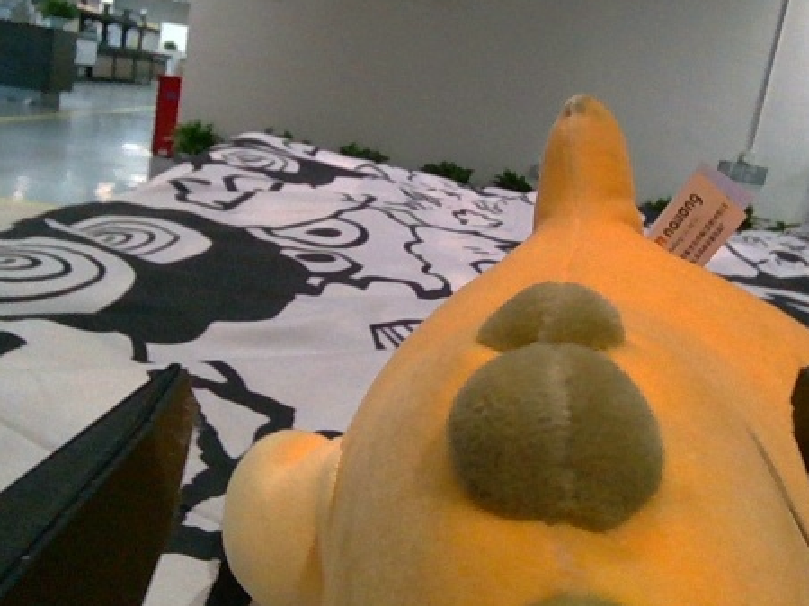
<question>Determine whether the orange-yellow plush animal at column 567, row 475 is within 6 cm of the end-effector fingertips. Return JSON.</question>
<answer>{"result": true}</answer>
